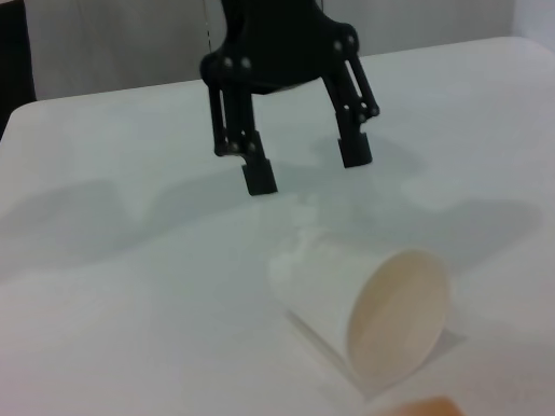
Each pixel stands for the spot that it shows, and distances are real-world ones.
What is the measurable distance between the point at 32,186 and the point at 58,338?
0.670 ft

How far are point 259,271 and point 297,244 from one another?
0.071 m

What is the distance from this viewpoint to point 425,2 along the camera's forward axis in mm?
1440

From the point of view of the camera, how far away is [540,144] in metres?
0.571

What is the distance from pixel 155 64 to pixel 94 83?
184 millimetres

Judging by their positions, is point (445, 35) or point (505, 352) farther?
point (445, 35)

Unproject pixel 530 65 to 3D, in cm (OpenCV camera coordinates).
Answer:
(28.0, -15.8, 73.3)

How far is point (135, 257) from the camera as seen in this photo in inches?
18.09

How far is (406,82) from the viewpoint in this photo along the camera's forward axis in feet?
2.328

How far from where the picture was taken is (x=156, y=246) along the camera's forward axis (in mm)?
470

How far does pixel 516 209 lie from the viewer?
486 mm

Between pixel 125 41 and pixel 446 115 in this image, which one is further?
pixel 125 41

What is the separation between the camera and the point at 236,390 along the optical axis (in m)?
0.350

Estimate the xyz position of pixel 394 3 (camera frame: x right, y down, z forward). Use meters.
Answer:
(0.270, -0.470, 1.516)

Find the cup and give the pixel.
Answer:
[371,317]

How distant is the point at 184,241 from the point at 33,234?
11.8 cm

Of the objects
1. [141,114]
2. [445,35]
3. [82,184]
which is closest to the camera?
[82,184]

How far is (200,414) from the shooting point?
0.338 metres
